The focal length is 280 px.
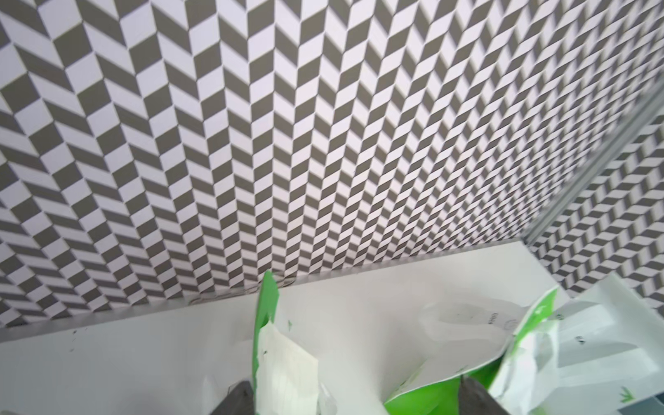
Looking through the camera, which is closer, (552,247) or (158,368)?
(158,368)

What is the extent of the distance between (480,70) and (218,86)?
329 mm

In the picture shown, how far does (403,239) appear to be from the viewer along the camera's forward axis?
0.59m

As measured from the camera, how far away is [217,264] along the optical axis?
465mm

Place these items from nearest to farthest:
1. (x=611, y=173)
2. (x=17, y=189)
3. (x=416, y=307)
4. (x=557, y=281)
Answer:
1. (x=17, y=189)
2. (x=416, y=307)
3. (x=611, y=173)
4. (x=557, y=281)

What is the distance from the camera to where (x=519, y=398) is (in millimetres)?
244

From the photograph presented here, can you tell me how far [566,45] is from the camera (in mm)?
392

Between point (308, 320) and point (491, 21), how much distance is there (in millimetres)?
481

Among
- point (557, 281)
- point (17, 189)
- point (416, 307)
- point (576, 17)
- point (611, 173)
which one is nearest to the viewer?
point (17, 189)

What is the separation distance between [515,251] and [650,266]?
247mm

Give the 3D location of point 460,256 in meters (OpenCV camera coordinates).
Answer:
(0.317, 0.115, 0.662)

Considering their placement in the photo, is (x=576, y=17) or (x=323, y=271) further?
(x=323, y=271)

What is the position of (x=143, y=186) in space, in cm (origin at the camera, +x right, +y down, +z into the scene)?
(-22.1, -2.1, 34.0)

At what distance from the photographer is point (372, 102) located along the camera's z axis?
0.36 meters

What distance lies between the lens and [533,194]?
63.7 centimetres

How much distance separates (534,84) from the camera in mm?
422

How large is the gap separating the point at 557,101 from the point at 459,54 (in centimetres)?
24.3

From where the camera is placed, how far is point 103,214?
347 mm

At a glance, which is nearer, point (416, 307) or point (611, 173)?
point (416, 307)

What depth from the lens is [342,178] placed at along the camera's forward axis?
42.9cm

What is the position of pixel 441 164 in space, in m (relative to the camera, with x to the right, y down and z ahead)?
(0.192, -0.067, 0.477)

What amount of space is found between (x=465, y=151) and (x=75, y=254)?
23.08 inches

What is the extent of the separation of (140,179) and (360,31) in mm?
290
